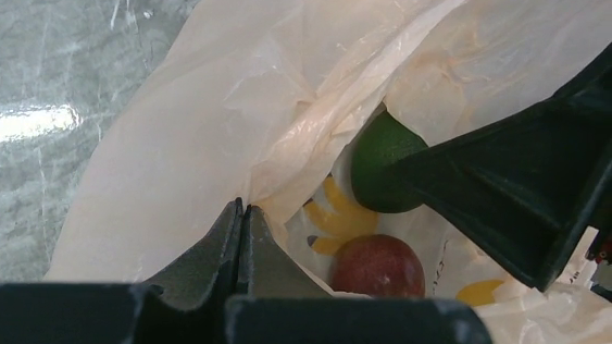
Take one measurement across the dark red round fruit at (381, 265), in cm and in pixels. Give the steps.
Actual size: about 5.3 cm
Edge pixels: (333, 265), (421, 265)
Apparent size = 421 - 333 = 88 px
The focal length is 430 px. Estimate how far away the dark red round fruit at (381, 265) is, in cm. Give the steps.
Depth = focal length * actual size / apparent size = 430 * 5.3 / 88 = 25.9 cm
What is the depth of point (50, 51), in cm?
23.8
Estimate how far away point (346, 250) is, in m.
0.272
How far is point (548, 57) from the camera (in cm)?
23.9
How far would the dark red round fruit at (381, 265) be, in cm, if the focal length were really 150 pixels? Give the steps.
Depth = focal length * actual size / apparent size = 150 * 5.3 / 88 = 9.0 cm
